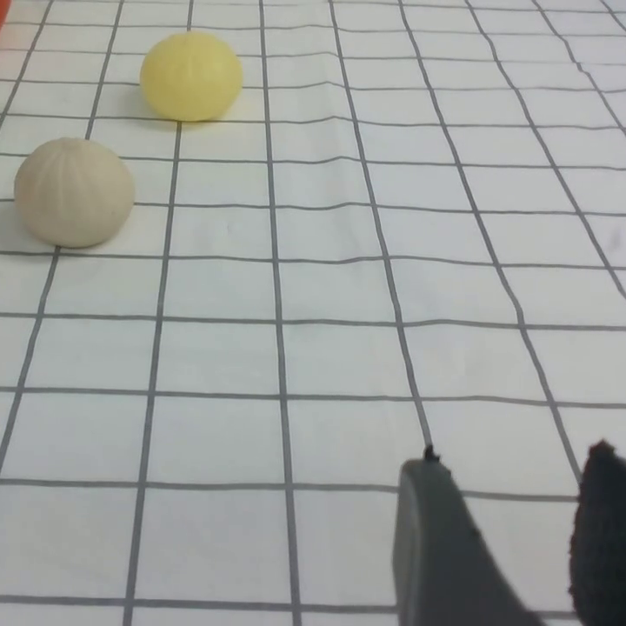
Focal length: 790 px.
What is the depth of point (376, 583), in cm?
23.4
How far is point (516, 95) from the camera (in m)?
0.457
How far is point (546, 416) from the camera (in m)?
0.281
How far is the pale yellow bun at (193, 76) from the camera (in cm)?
41.8
